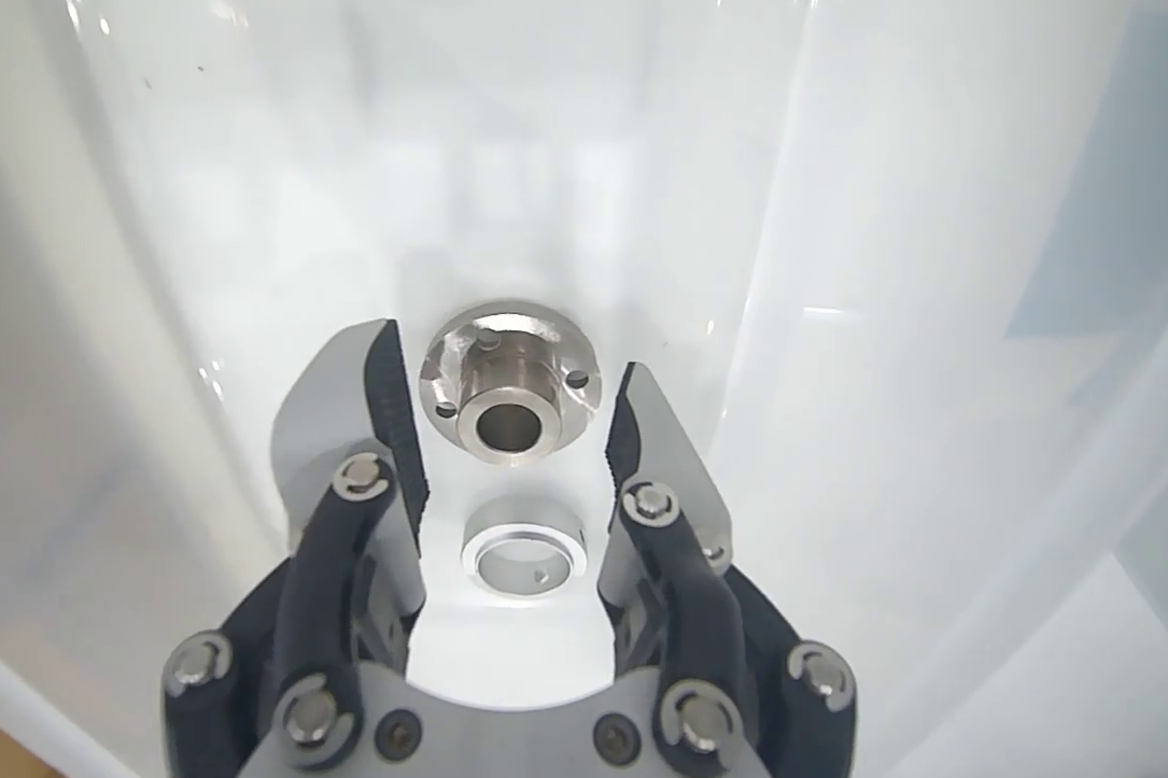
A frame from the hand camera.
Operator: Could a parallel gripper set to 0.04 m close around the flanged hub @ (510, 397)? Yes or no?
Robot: No
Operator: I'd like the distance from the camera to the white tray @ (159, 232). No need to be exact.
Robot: 0.14 m
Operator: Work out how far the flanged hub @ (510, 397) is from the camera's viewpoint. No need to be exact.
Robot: 0.14 m
